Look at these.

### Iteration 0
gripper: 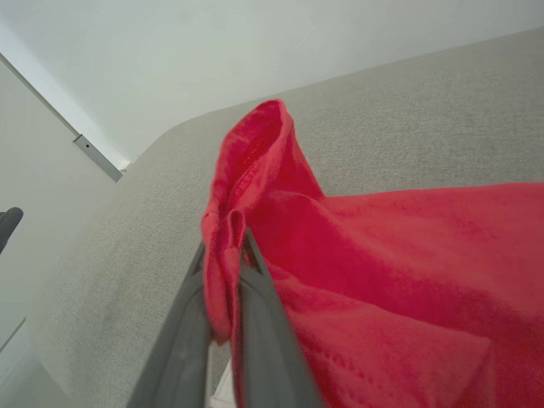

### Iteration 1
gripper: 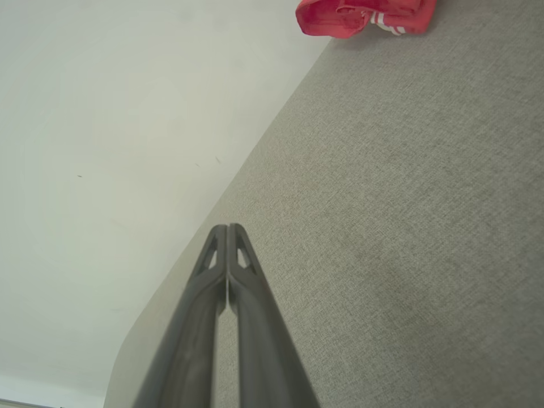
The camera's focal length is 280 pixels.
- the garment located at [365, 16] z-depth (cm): 27.3
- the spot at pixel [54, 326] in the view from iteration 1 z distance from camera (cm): 73.4
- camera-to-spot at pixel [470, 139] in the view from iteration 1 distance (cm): 17.1
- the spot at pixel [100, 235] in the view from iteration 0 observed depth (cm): 41.1
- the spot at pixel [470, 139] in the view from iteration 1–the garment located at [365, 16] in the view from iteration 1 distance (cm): 17.1
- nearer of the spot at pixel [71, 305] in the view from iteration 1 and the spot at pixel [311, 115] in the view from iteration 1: spot at pixel [311, 115] in the view from iteration 1
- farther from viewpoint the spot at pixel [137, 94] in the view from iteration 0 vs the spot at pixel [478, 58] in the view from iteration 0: spot at pixel [137, 94] in the view from iteration 0
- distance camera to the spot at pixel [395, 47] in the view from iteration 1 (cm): 27.7
